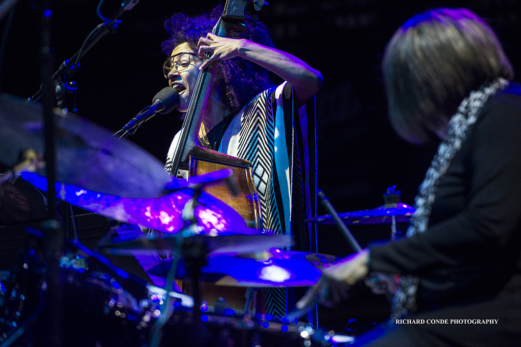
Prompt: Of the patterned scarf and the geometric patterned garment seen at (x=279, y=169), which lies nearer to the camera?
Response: The patterned scarf

